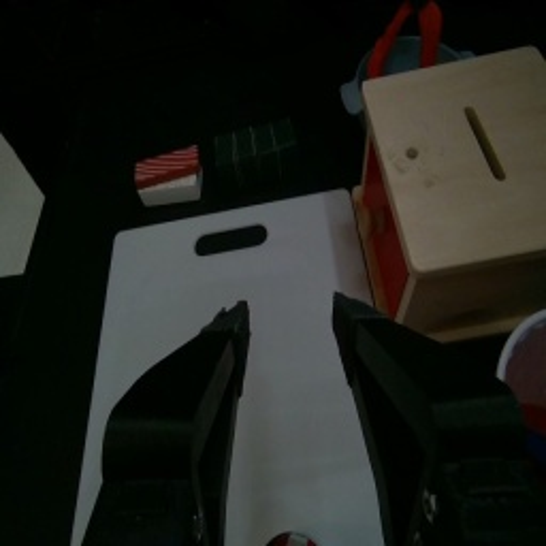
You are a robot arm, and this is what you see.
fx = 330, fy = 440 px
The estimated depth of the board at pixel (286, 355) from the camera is 31 cm.
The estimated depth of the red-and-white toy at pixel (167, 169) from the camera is 40 cm.
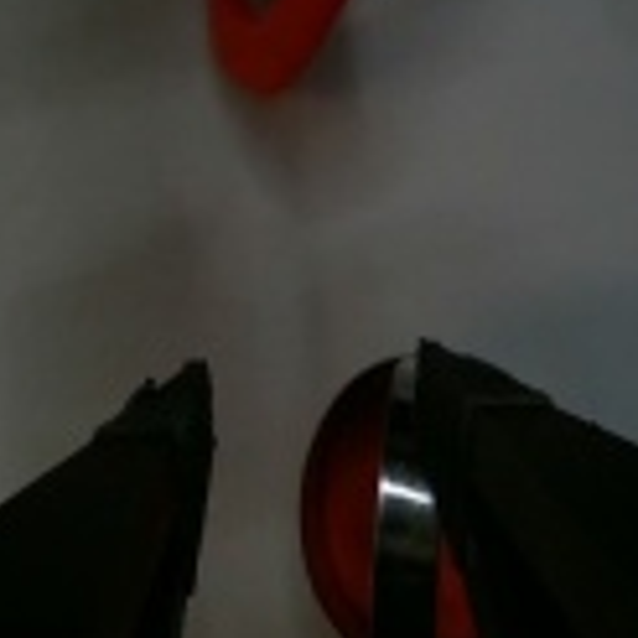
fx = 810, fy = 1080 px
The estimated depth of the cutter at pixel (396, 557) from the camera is 17 cm.
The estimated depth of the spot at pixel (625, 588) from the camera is 8 cm.
